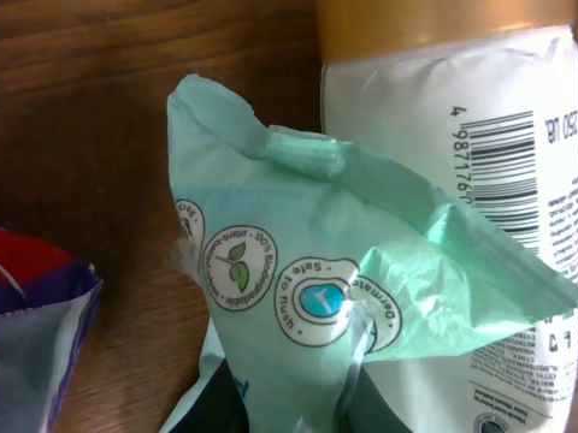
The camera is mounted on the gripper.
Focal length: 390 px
**Give me the depth of the surface at column 503, row 203. Report lengths in centimetres. A rough figure will do.**
~8 cm

**How far into the scene is the surface at column 393, row 277, counting from the camera? Report lengths in centimetres. A rough figure will do.**
~8 cm

**How far from the surface at column 34, row 381 is the surface at column 371, row 111? Report lengths in centimetres. A rough figure will do.**
~9 cm

**Is the gap between the camera and the surface at column 371, row 111 smaller than 20 cm?**
yep

**Distance from camera to the surface at column 182, row 286 minus distance to the surface at column 473, row 396: what is it? Report lengths in centimetres. A rough figure will do.**
~2 cm

**Tell me the distance from the viewpoint to the surface at column 34, row 381. Report lengths in centimetres. A rough figure will do.**
~8 cm

**How far does the camera sit from the surface at column 207, row 189? Report lengths in centimetres. A rough figure will do.**
~8 cm

**How far is it from the surface at column 207, row 189 over to the surface at column 503, row 203? Report lengths in centimetres. A rough figure will do.**
~6 cm

